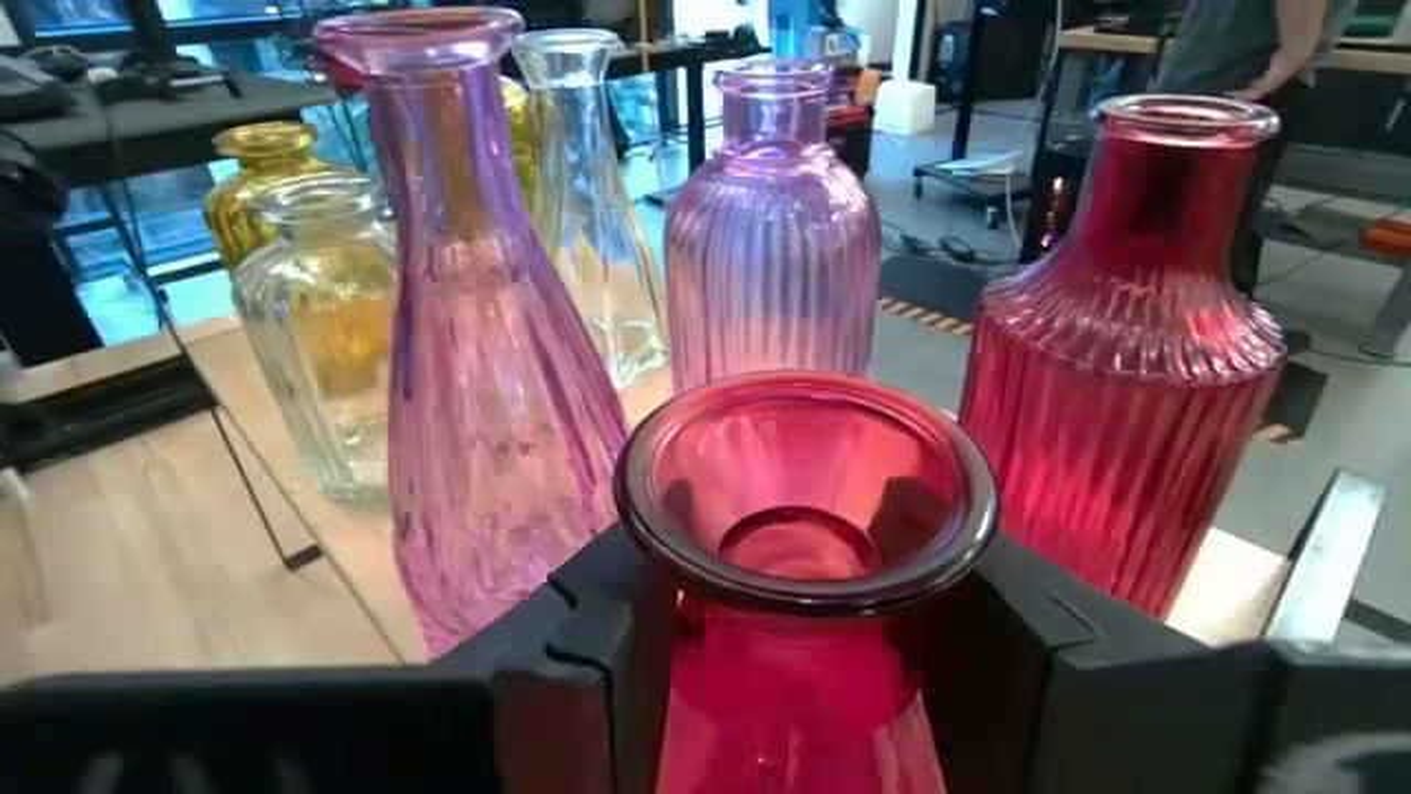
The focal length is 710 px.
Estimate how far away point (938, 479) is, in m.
0.089
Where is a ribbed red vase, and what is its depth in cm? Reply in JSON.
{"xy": [1125, 362], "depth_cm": 13.2}
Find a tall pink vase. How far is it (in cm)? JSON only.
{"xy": [477, 378], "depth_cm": 14.6}
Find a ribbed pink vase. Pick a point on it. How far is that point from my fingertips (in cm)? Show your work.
Where the fingertips would meet: at (789, 519), depth ≈ 10.9 cm
Ribbed pink vase: at (770, 252), depth ≈ 18.0 cm
Forward = object depth - fingertip depth = 18.0 - 10.9 = 7.1 cm
Right of the fingertips ≈ 0.2 cm
Down from the fingertips ≈ -5.5 cm
Distance = √(forward² + right² + down²) = √(7.1² + 0.2² + (-5.5)²) = 9.0 cm
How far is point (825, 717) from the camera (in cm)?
8.5
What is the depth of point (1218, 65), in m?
1.308
